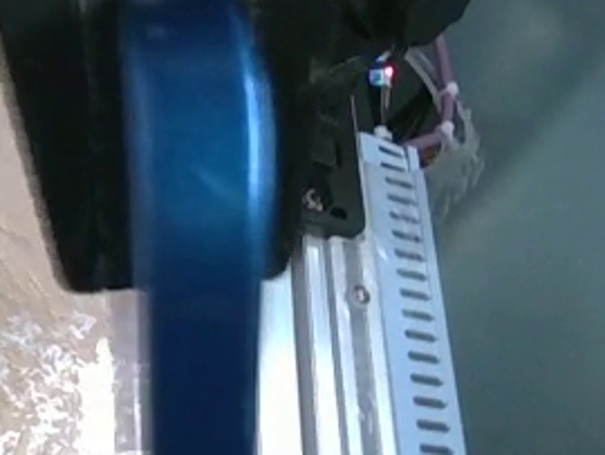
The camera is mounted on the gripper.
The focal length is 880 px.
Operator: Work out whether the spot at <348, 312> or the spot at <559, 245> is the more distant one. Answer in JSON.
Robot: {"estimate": "spot at <559, 245>"}
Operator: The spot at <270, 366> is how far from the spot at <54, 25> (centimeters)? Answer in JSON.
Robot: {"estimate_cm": 33.2}
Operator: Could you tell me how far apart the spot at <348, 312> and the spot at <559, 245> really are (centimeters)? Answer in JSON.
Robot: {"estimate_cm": 17.3}
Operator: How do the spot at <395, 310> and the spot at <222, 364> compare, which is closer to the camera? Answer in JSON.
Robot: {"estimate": "spot at <222, 364>"}
